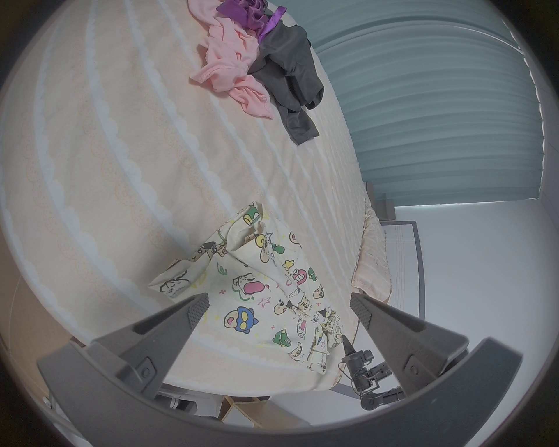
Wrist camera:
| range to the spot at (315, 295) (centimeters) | 36.5 |
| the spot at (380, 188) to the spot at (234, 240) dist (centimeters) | 179.7 |
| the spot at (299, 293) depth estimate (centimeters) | 29.4 |
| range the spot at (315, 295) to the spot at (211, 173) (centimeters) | 36.2 |
